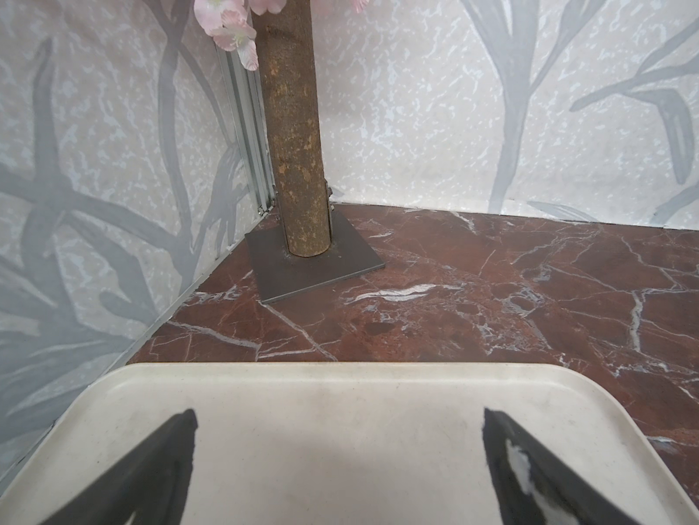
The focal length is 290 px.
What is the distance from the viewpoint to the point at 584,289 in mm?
307

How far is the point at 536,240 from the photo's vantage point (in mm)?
377

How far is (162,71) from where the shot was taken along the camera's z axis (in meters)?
0.329

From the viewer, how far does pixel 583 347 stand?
0.254 metres

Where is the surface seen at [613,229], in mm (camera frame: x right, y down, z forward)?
(335, -40, 390)

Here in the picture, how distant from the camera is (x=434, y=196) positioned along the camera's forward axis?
47.8cm

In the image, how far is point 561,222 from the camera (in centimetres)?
40.6

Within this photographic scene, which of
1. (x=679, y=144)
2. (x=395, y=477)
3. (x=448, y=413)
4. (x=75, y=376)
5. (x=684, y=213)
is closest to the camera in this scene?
(x=395, y=477)

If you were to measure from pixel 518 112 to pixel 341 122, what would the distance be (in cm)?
24.3

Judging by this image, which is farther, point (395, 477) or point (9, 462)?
point (9, 462)

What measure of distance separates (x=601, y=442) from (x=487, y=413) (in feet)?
0.524

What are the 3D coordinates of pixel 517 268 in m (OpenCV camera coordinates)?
(0.187, 0.006, 0.336)

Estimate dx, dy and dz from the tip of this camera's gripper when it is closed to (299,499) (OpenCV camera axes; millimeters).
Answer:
(-25, 79, 75)

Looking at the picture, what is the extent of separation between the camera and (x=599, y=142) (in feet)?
1.291

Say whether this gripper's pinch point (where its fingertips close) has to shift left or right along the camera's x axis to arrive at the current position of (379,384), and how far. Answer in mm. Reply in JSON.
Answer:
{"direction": "right", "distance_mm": 27}

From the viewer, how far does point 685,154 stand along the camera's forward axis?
1.246ft

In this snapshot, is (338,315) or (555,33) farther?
(555,33)

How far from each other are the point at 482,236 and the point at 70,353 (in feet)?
1.525

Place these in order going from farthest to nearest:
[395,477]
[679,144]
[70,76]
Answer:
[679,144] → [70,76] → [395,477]

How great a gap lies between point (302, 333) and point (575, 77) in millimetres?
425

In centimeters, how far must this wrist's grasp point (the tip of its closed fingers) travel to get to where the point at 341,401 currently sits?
12.8

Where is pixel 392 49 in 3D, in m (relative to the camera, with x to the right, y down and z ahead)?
(0.056, -0.263, 0.388)

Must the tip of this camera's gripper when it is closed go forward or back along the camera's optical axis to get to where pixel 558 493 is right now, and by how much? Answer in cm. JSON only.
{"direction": "back", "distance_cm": 3.0}

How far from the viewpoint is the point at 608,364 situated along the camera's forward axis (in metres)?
0.241

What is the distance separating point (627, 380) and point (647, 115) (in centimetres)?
32.1

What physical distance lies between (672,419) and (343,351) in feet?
0.750
